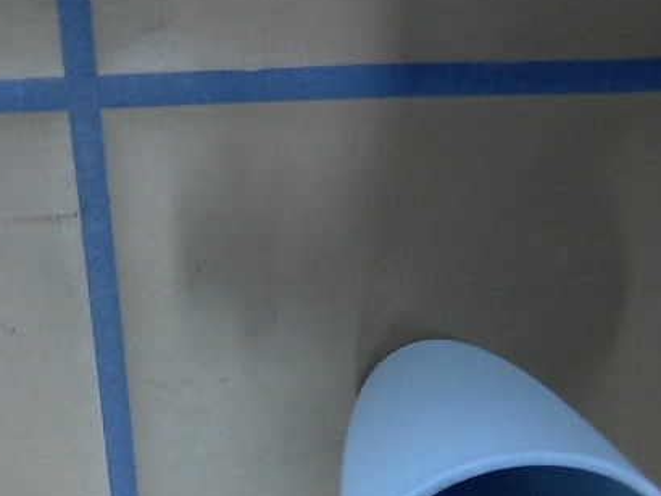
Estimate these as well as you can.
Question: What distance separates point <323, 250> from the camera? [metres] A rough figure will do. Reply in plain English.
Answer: Along the camera's viewing axis, point <323, 250> is 0.24 metres out.

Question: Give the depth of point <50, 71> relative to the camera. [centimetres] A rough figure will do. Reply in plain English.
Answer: Point <50, 71> has a depth from the camera of 23 centimetres.

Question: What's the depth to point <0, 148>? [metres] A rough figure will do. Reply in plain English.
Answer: Along the camera's viewing axis, point <0, 148> is 0.23 metres out.

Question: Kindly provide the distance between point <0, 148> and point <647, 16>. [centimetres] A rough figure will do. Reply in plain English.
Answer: The real-world distance between point <0, 148> and point <647, 16> is approximately 20 centimetres.

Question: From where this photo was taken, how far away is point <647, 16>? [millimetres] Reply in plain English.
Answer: The estimated depth of point <647, 16> from the camera is 231 millimetres.

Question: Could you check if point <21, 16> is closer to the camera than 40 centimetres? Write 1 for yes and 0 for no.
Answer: 1

